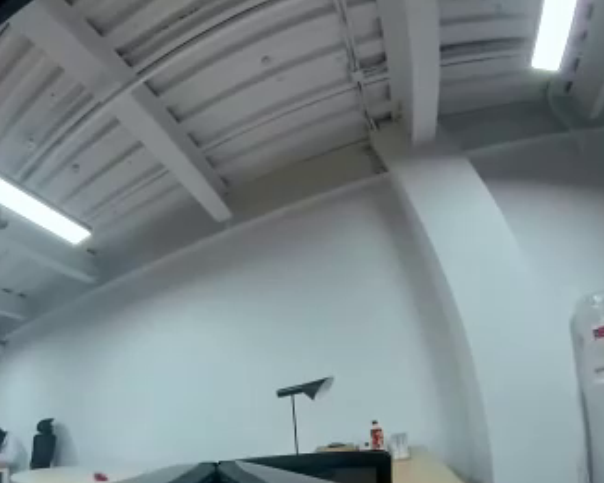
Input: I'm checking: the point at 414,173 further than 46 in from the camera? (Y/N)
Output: Y.
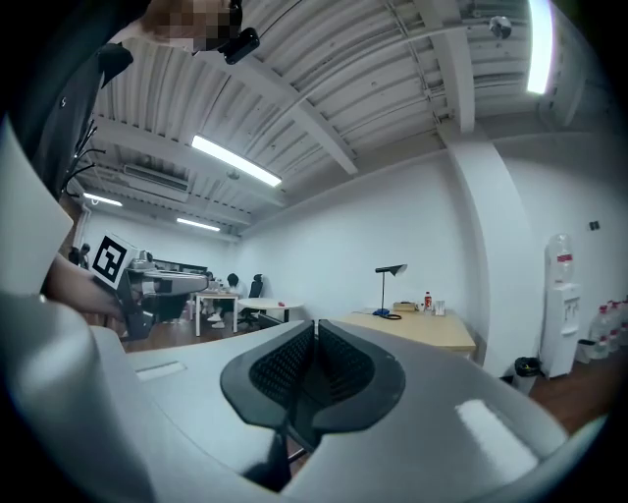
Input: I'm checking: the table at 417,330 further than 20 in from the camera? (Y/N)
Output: Y.
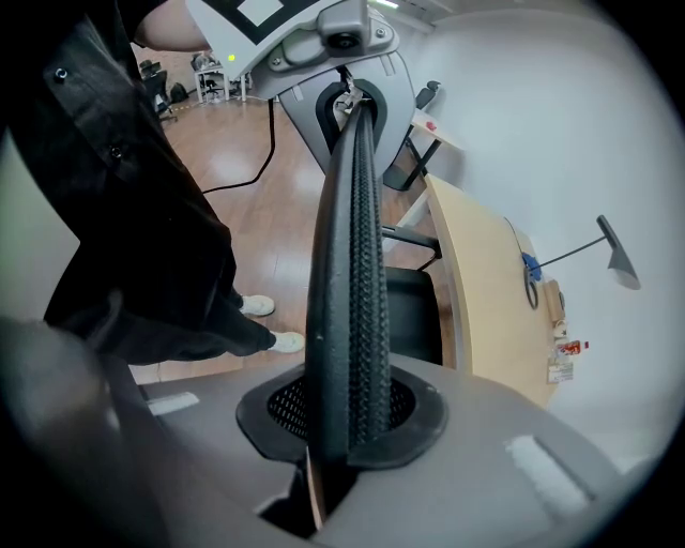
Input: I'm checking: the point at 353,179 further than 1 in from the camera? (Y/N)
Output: Y.
